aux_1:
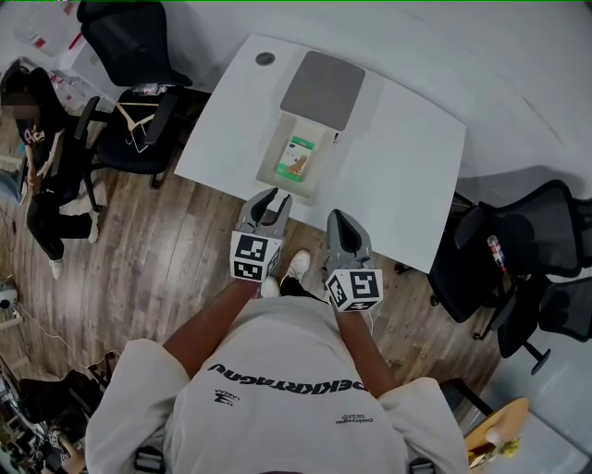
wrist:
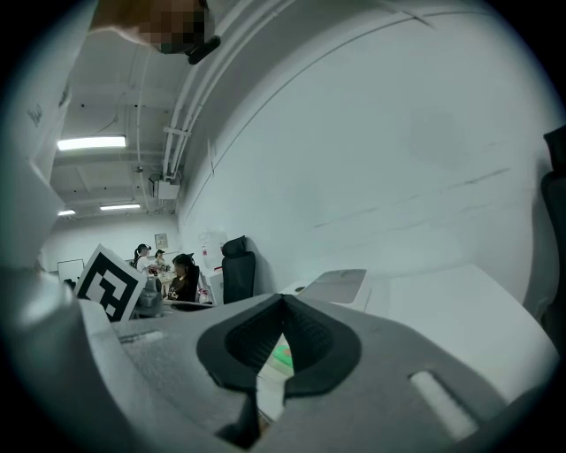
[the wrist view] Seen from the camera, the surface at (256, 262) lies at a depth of 1.10 metres.
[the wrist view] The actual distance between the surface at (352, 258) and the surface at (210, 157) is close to 2.07 metres.
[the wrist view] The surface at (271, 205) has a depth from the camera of 0.93 metres.
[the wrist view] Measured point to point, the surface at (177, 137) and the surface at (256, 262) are 2.29 metres apart.
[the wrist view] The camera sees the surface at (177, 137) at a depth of 1.54 metres.
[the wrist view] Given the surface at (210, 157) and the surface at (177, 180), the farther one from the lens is the surface at (177, 180).
